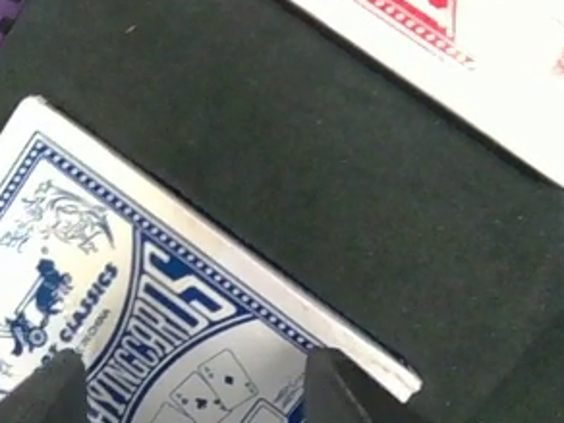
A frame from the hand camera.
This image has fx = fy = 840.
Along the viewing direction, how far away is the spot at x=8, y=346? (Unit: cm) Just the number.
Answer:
15.7
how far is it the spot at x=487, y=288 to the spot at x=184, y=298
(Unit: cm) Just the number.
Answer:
5.5
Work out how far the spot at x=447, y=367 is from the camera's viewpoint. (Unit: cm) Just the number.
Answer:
15.6
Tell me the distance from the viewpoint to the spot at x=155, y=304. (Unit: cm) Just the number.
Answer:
15.4
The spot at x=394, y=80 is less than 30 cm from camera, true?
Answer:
Yes
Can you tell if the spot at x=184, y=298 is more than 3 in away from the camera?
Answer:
Yes
